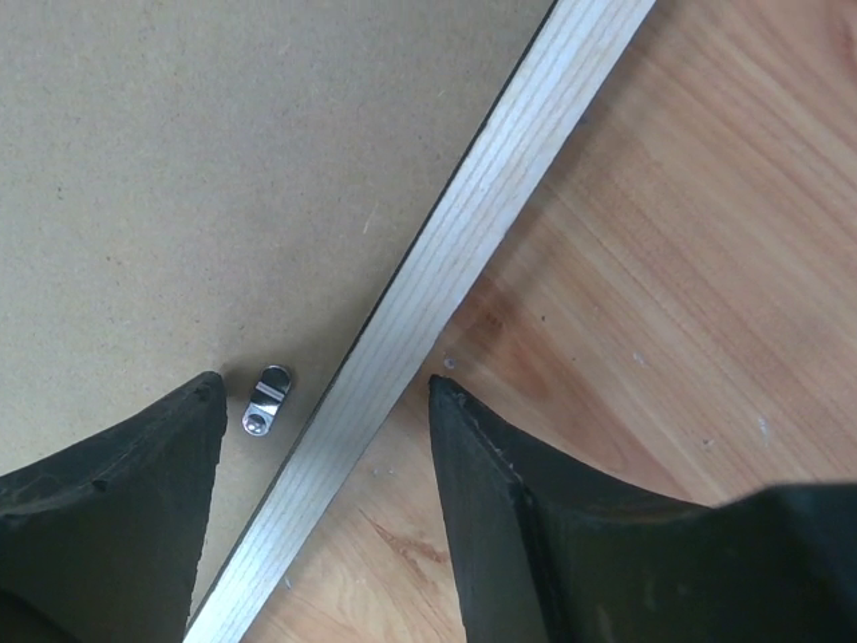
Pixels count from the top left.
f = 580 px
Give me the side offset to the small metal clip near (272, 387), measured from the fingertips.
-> left by 1.5 cm
